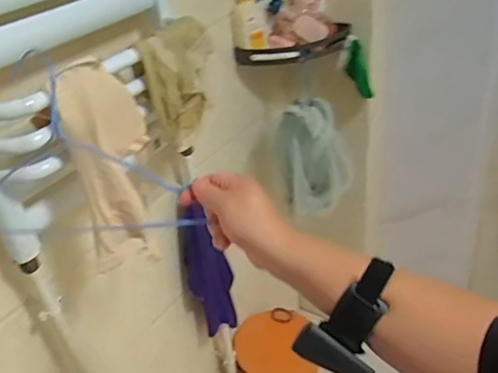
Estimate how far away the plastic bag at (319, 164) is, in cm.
125.3
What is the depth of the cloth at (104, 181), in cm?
72.7
